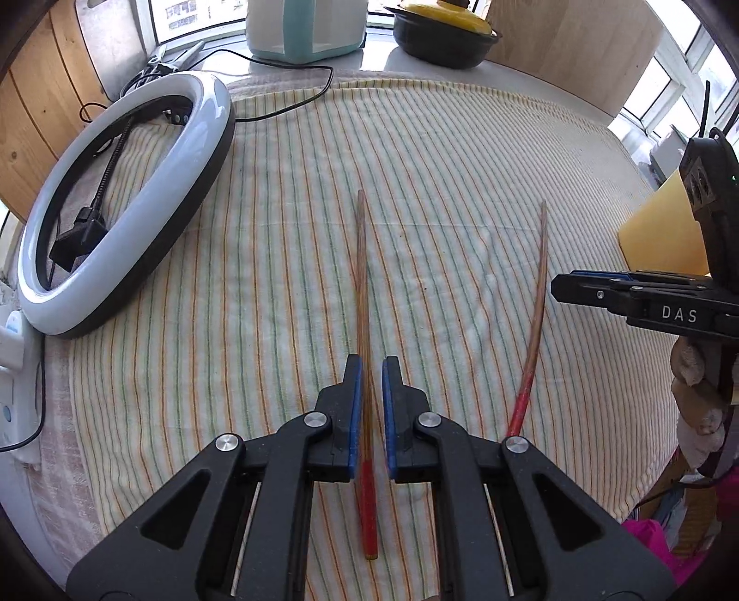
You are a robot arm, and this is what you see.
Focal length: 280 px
Give the depth of pixel 505,122 relative to the camera. (Unit: cm)
26.2 cm
Depth to the striped cloth at pixel 276,230, please. (Unit: cm)
16.4 cm
Find the distance between pixel 344,227 and the camera. (Unit: cm)
17.2 cm
Roughly how far is pixel 554,191 from the striped cloth at pixel 276,230 in the actual scene, in cm?
25.7 cm
Distance of pixel 554,191 from the lens, in cm?
22.8 cm
From this vantage point, how far off is pixel 473,65, in cm?
31.5 cm
